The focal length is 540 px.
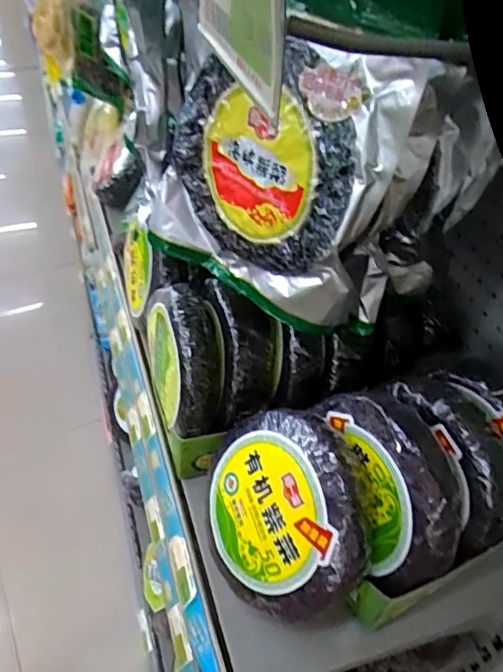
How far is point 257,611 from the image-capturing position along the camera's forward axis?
1.838 feet

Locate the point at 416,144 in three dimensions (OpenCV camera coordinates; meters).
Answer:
(0.131, -0.152, 0.427)

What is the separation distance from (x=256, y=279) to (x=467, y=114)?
24.1 centimetres

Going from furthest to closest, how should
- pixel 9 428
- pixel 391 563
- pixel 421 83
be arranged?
pixel 9 428, pixel 391 563, pixel 421 83

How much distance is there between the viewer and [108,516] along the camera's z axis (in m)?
2.097

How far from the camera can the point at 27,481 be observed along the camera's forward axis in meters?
2.079

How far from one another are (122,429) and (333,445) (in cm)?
84.3

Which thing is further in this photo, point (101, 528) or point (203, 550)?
point (101, 528)

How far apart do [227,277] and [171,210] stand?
94 mm

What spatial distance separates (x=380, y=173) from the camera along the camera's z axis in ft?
1.375

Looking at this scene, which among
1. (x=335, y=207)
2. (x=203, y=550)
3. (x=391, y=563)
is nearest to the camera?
(x=335, y=207)

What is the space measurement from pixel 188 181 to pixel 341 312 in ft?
0.687

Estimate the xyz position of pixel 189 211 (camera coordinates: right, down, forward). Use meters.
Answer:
(-0.066, -0.132, 0.573)

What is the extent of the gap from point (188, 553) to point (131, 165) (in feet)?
2.382

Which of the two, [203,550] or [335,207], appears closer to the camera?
[335,207]

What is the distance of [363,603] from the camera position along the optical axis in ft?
1.892

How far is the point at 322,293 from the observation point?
1.714 feet

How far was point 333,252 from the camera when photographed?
46.0cm

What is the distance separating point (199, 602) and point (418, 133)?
0.522 metres

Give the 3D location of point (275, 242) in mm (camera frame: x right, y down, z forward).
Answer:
(22, -88, 507)

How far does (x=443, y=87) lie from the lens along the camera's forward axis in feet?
1.326

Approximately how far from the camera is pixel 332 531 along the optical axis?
49.6 centimetres

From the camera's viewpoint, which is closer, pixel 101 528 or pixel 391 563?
pixel 391 563
